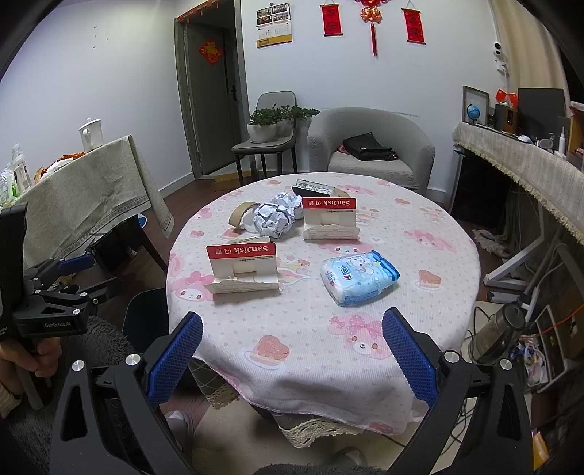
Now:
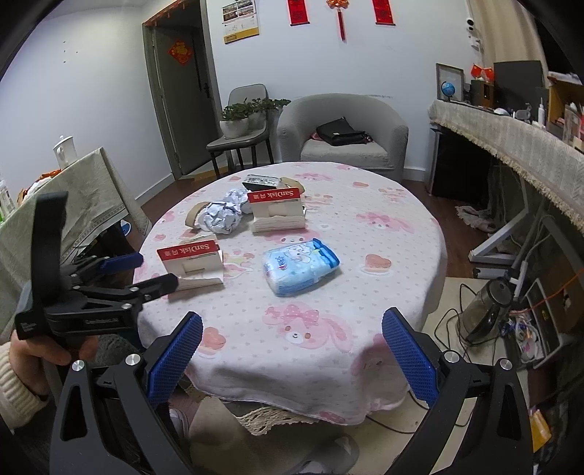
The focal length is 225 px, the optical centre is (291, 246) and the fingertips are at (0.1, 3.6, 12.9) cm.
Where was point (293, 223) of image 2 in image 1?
[348, 233]
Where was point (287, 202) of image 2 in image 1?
[341, 211]
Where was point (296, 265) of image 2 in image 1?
[361, 275]
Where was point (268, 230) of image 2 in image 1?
[321, 238]
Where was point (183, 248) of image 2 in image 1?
[238, 247]
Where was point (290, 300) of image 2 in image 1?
[354, 310]
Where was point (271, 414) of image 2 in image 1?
[318, 426]
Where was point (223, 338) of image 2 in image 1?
[286, 348]
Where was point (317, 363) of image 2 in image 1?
[385, 373]
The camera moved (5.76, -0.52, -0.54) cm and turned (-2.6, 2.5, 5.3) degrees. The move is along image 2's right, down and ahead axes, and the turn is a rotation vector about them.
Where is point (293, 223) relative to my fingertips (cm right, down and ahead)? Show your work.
In image 1: (348, 233)
Lens distortion: small
Corrected for the turn = (348, 233) rotated by (2.6, -2.5, -5.3) degrees = (336, 218)
Parallax in x = 336 - 293 = 43 px
Pixels from centre = 336 - 291 = 45 px
Depth = (focal length · move right - pixels from centre · move ahead) / parallax = (225 · 5.76 - 45 · (-0.54)) / 43 = (1296 - (-24.3)) / 43 = 1320.3 / 43 = 30.7 cm
Right of the camera = (x - centre x) · depth / focal length = (293 - 291) · 30.7 / 225 = 0.3 cm
Down from the camera = (y - centre y) · depth / focal length = (223 - 246) · 30.7 / 225 = -3.1 cm
From the fingertips = (right, down, depth) - fingertips = (0.3, -3.1, 30.7) - (0.1, 3.6, 12.9) = (0.2, -6.7, 17.8) cm
Between the fingers? no
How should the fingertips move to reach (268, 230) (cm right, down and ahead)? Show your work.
In image 1: (321, 238)
Lens distortion: small
Corrected for the turn = (321, 238) rotated by (2.6, -2.5, -5.3) degrees = (310, 226)
Parallax in x = 310 - 268 = 42 px
Pixels from centre = 310 - 291 = 19 px
Depth = (focal length · move right - pixels from centre · move ahead) / parallax = (225 · 5.76 - 19 · (-0.54)) / 42 = (1296 - (-10.26)) / 42 = 1306.26 / 42 = 31.1 cm
Right of the camera = (x - centre x) · depth / focal length = (268 - 291) · 31.1 / 225 = -3.2 cm
Down from the camera = (y - centre y) · depth / focal length = (230 - 246) · 31.1 / 225 = -2.2 cm
From the fingertips = (right, down, depth) - fingertips = (-3.2, -2.2, 31.1) - (0.1, 3.6, 12.9) = (-3.3, -5.8, 18.2) cm
Between the fingers? no
